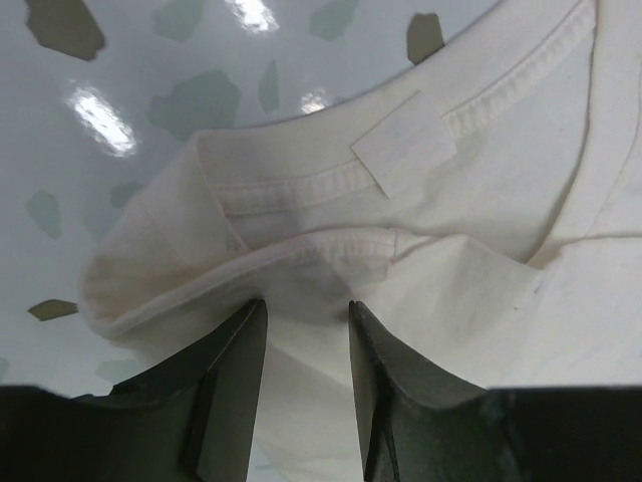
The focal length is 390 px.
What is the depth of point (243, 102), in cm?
12.2
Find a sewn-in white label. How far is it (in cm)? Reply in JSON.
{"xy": [411, 141], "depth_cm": 13.7}
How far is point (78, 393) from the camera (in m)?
0.15
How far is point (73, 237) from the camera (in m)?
0.13
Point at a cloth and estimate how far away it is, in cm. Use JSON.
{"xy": [500, 265], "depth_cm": 16.7}
